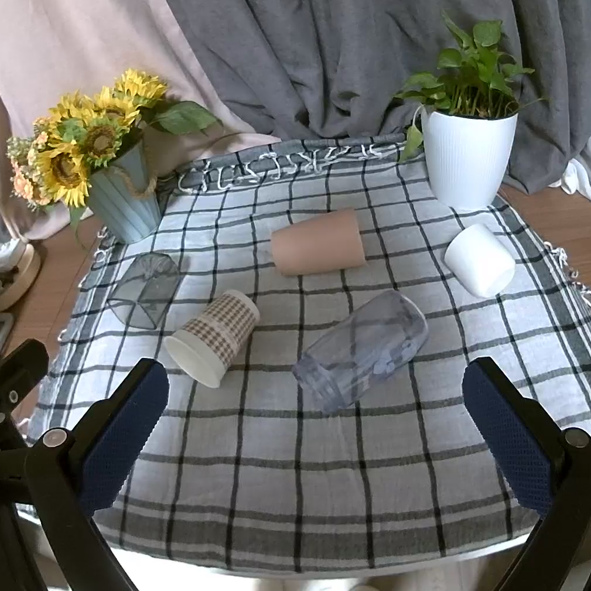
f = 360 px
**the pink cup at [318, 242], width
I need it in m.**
0.067 metres.

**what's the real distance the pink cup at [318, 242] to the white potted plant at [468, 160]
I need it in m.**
0.233 metres.

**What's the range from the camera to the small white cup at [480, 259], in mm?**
367 millimetres.

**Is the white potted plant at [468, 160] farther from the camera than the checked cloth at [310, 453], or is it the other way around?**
The white potted plant.

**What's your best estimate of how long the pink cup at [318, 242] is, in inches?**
4.3 inches.

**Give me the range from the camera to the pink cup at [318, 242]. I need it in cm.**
42.4 centimetres.

